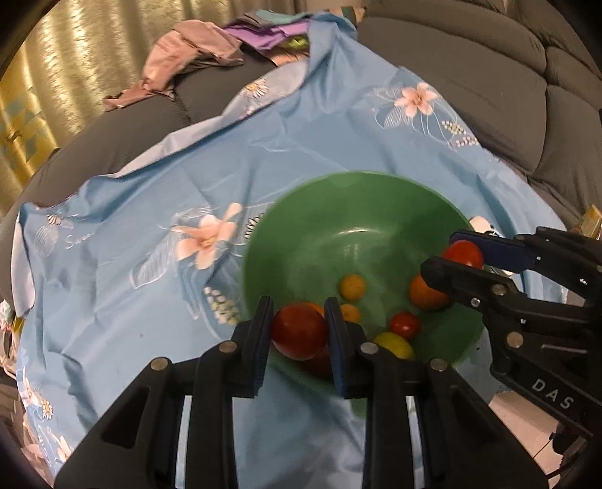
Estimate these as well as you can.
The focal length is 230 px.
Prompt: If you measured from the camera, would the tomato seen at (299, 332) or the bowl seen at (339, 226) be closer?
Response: tomato

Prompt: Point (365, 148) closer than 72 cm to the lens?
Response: Yes.

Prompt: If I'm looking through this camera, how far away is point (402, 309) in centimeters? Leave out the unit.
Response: 20.6

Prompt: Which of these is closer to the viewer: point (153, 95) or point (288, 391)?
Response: point (288, 391)

